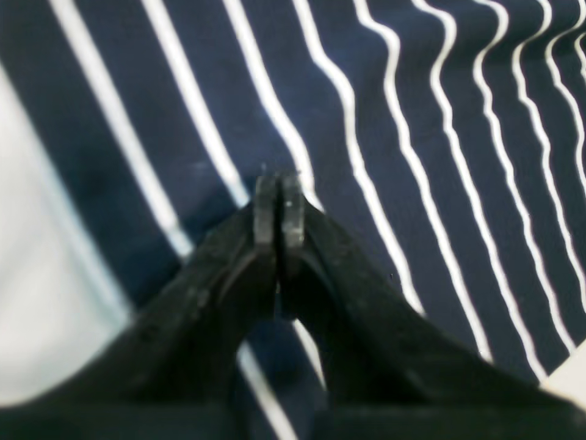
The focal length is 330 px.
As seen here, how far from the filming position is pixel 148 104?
113 millimetres

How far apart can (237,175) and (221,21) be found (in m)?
0.058

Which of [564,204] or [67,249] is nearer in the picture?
[67,249]

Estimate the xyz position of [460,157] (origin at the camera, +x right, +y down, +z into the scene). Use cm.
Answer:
(8.5, -3.1, 17.1)

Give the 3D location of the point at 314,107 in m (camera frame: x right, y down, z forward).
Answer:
(0.008, -0.045, 0.135)

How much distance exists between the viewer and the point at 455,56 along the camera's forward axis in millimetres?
166

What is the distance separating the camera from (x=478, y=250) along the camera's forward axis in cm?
17.5

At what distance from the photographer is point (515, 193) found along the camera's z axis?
0.188 metres

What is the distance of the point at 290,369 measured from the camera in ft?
0.427

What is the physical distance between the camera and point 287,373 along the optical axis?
13.0 cm

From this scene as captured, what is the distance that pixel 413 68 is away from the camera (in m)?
0.155

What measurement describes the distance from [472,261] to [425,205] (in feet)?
0.141

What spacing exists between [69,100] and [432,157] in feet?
0.497

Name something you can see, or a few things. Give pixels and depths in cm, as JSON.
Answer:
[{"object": "t-shirt", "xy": [434, 152], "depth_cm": 16.4}]

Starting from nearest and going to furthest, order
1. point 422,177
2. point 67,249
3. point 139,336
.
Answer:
point 139,336 → point 67,249 → point 422,177

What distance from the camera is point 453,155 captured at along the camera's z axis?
16.9 centimetres

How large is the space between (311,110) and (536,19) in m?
0.148

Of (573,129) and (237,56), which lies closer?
(237,56)
